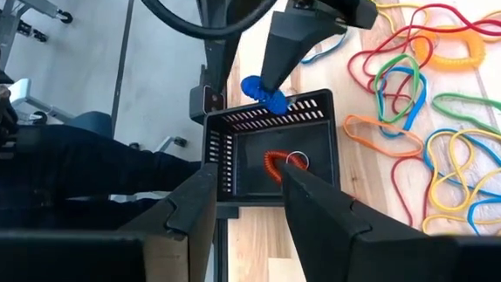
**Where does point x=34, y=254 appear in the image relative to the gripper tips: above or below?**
Point x=34, y=254 appears below the gripper tips in the image.

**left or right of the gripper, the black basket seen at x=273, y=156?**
From what I can see, right.

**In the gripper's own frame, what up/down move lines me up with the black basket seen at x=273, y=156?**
It's 9.8 cm down in the gripper's frame.

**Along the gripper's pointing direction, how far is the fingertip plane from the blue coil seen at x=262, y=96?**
Approx. 13.0 cm.

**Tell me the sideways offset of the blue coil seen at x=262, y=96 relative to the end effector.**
My estimate is 2.1 cm to the right.

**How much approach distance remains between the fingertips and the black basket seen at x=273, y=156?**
Looks like 21.3 cm.

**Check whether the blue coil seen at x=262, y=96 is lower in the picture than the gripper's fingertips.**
No.

